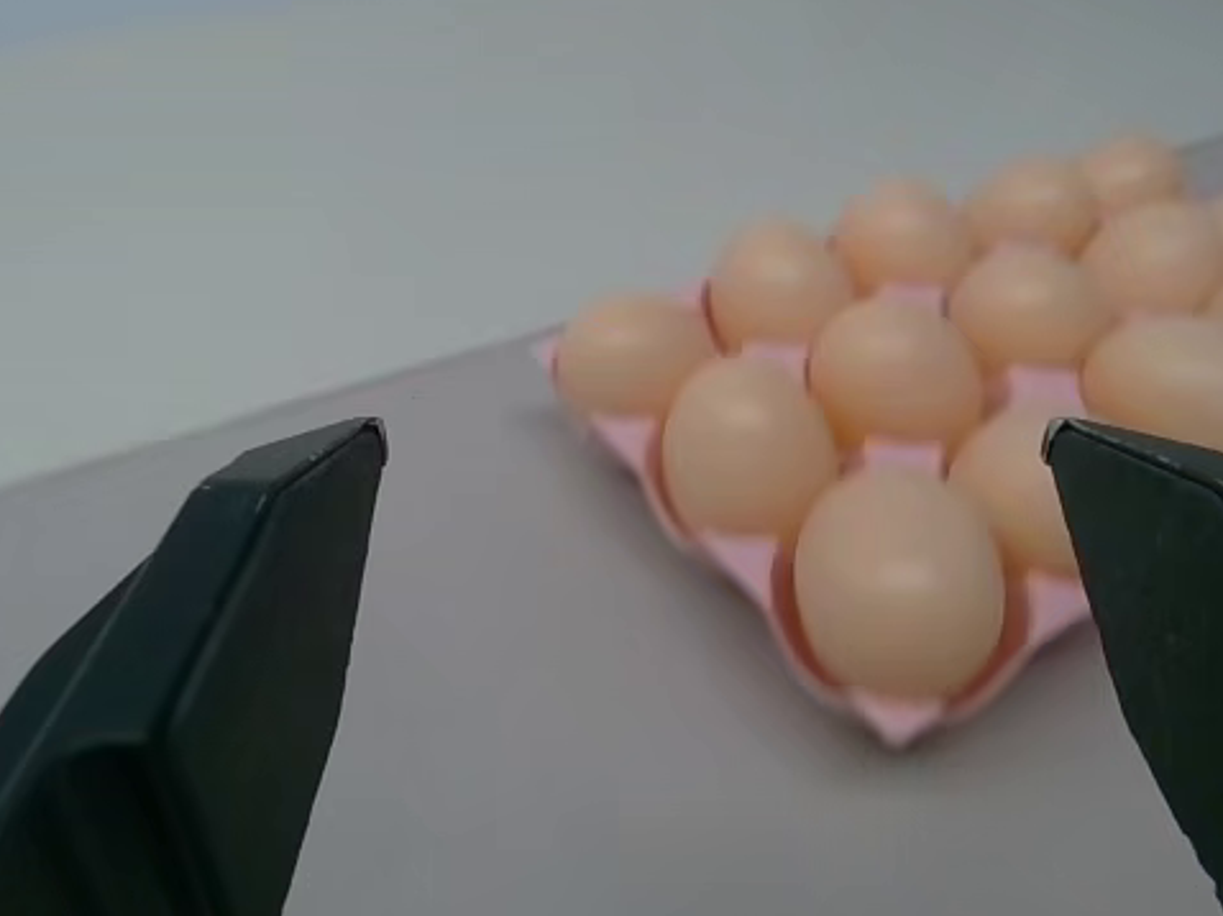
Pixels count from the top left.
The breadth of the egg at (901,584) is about 4 cm.
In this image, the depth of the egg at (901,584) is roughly 19 cm.
